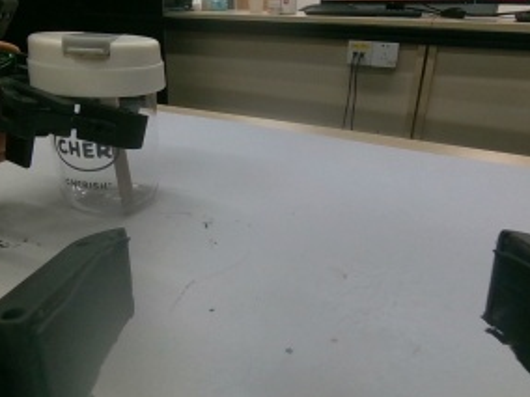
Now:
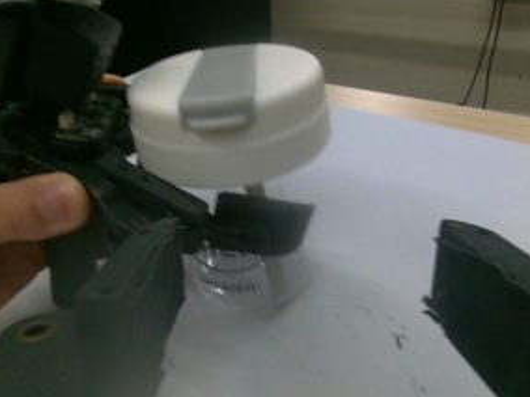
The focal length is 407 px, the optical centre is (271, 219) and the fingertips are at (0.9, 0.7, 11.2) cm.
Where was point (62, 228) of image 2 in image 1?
out of view
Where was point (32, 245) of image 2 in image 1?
out of view
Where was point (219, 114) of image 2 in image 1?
[87, 46]
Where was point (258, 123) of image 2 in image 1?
[112, 57]
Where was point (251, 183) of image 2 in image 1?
[106, 97]
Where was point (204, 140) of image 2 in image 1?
[77, 62]
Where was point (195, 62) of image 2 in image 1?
[78, 33]
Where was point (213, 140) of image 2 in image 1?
[83, 63]
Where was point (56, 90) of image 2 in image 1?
out of view
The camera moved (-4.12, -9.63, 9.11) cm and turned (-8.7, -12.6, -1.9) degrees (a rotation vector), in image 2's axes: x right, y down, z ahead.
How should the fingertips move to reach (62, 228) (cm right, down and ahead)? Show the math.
Same point in image 1: out of view, so can't triangulate
Depth by eye ≈ 13.2 cm
Right of the camera = (x − centre x) × depth / focal length = (62 − 271) × 13.2 / 407 = -6.8 cm
Down from the camera = (y − centre y) × depth / focal length = (228 − 219) × 13.2 / 407 = 0.3 cm
From the fingertips = (right, down, depth) − fingertips = (-6.8, 0.3, 13.2) − (0.9, 0.7, 11.2) = (-7.7, -0.4, 2.0) cm
If I closed now, would that point be between the fingertips? no
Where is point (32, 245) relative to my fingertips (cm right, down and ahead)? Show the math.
Same point in image 1: out of view, so can't triangulate
Depth by eye ≈ 17.7 cm
Right of the camera = (x − centre x) × depth / focal length = (32 − 271) × 17.7 / 407 = -10.4 cm
Down from the camera = (y − centre y) × depth / focal length = (245 − 219) × 17.7 / 407 = 1.1 cm
From the fingertips = (right, down, depth) − fingertips = (-10.4, 1.1, 17.7) − (0.9, 0.7, 11.2) = (-11.3, 0.4, 6.5) cm
If I closed now, would that point be between the fingertips? no
